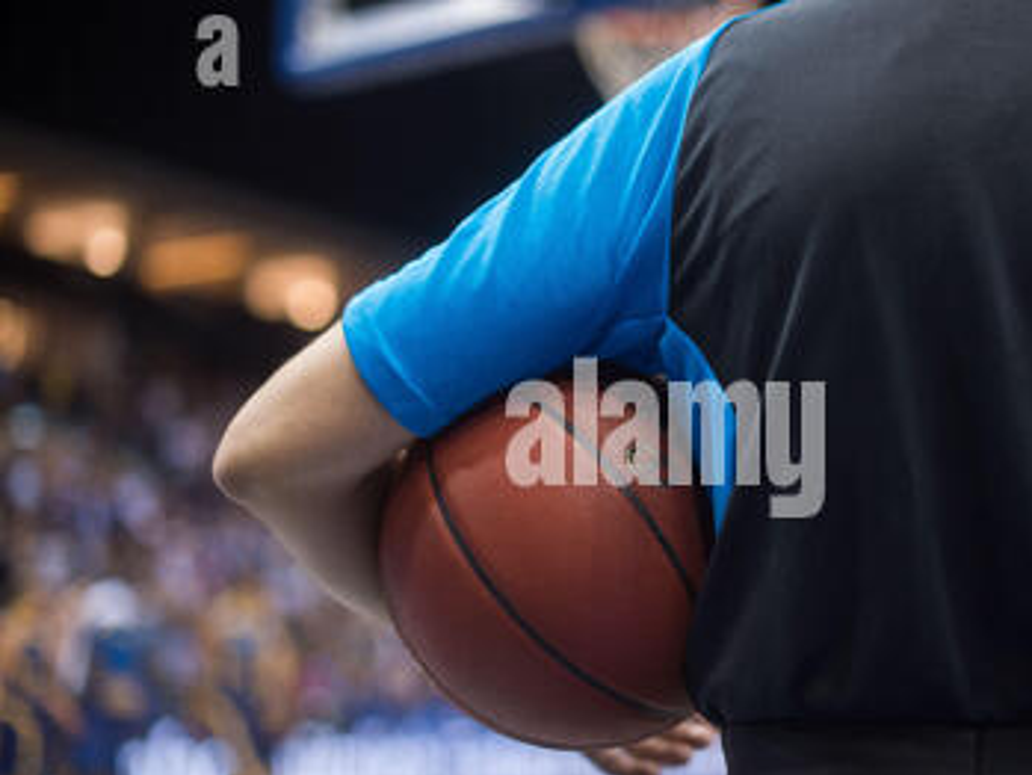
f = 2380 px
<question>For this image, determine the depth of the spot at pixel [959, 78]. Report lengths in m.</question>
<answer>Roughly 1.373 metres</answer>
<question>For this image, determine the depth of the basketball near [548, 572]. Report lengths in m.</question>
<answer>Roughly 1.536 metres</answer>
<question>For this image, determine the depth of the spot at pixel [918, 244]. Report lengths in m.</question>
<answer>Roughly 1.353 metres</answer>
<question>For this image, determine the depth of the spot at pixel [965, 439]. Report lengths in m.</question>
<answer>Roughly 1.350 metres</answer>
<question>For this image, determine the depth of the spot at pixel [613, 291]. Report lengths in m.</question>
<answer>Roughly 1.441 metres</answer>
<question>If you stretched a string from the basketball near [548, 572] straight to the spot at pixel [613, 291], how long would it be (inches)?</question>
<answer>Roughly 8.0 inches</answer>
